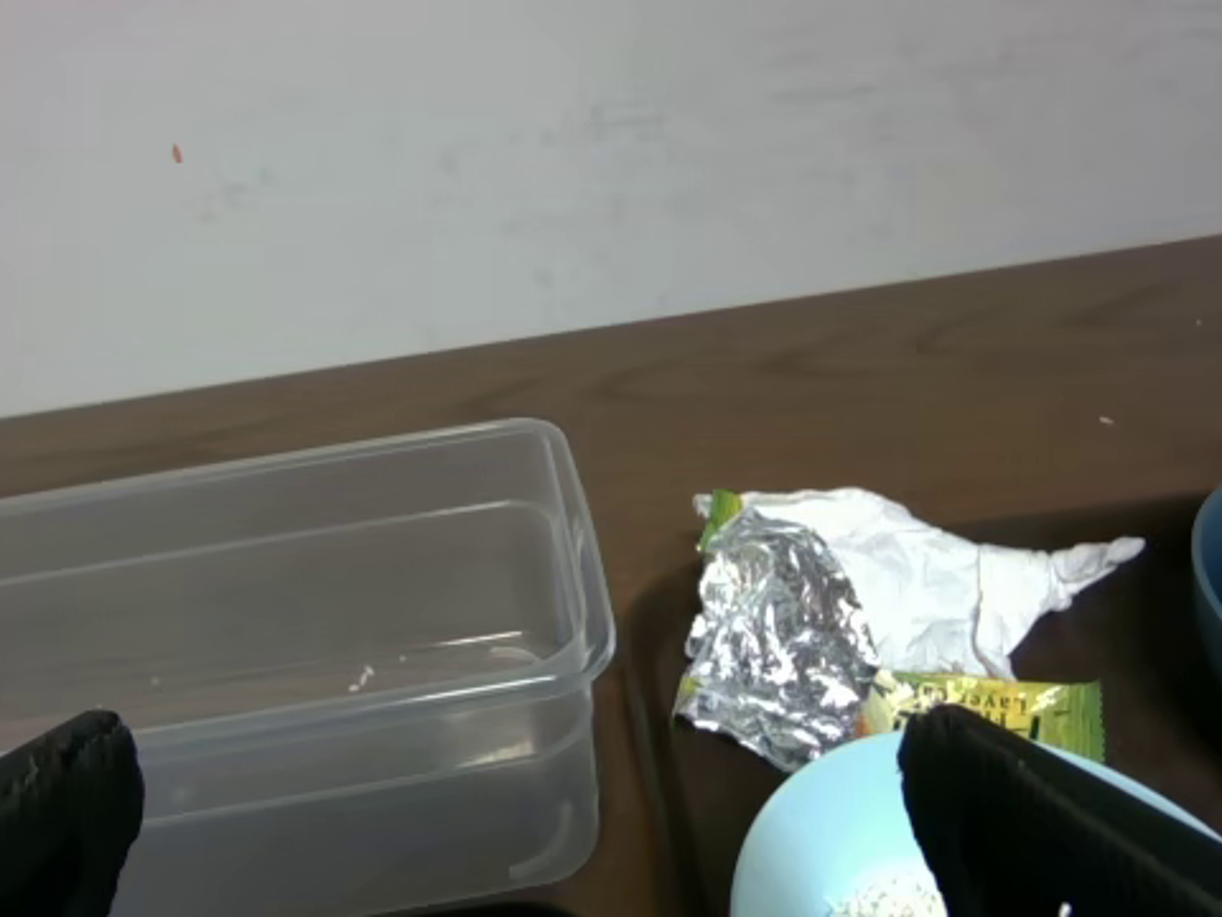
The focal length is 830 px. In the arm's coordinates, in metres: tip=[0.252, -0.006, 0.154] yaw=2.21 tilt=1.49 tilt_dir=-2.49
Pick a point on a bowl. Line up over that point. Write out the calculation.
Bowl: pixel (828, 839)
Going straight down, the gripper lands: below the picture
Gap right in the picture ≈ 0.068 m
Gap up in the picture ≈ 0.074 m
Picture right, in the arm's axes = (cos(yaw), sin(yaw)) = (cos(2.21), sin(2.21)) = (-0.597, 0.803)
Picture up, in the arm's axes = (-sin(yaw), cos(yaw)) = (-0.803, -0.597)
Move = gap right * picture right + gap up * picture up = 0.068 * (-0.597, 0.803) + 0.074 * (-0.803, -0.597) = (-0.100, 0.010) m
Target = tip + move = (0.252, -0.006) + (-0.100, 0.010) = (0.152, 0.004) m
Distance to move = sqrt((-0.100)^2 + 0.010^2) = 0.100 m
Lined up to begin with (within 0.02 m)? 0.100 >= 0.02, so no
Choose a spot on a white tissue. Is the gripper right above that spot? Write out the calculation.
White tissue: pixel (953, 594)
Going straight down, the gripper lands: below the picture
Gap right in the picture ≈ 0.147 m
Gap up in the picture ≈ 0.174 m
Picture right, in the arm's axes = (cos(yaw), sin(yaw)) = (cos(2.21), sin(2.21)) = (-0.597, 0.803)
Picture up, in the arm's axes = (-sin(yaw), cos(yaw)) = (-0.803, -0.597)
Move = gap right * picture right + gap up * picture up = 0.147 * (-0.597, 0.803) + 0.174 * (-0.803, -0.597) = (-0.227, 0.014) m
Target = tip + move = (0.252, -0.006) + (-0.227, 0.014) = (0.025, 0.008) m
Distance to move = sqrt((-0.227)^2 + 0.014^2) = 0.227 m
Lined up (within 0.02 m)? 0.227 >= 0.02, so no
